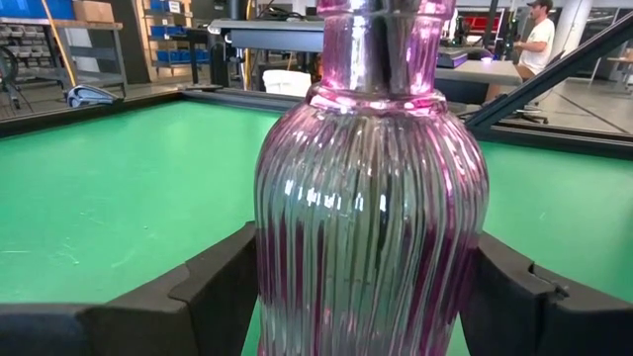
Distance, please: fingertips to the pink vase near (371,227). Use centimetres. Number only. 3.9
